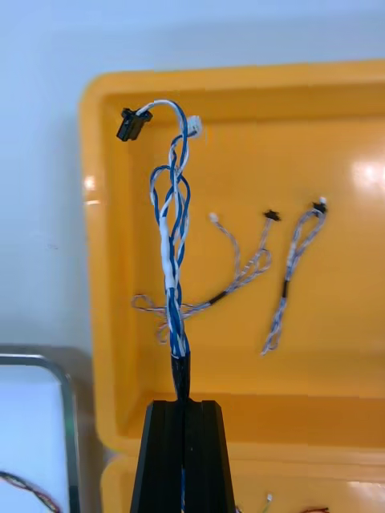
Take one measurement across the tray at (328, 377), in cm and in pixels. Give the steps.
Real size: about 30.5 cm
Edges: (232, 69), (232, 458)
Apparent size = 458 - 69 = 389 px
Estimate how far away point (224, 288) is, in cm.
30.7
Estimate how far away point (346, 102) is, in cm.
25.2
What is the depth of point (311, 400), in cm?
31.1
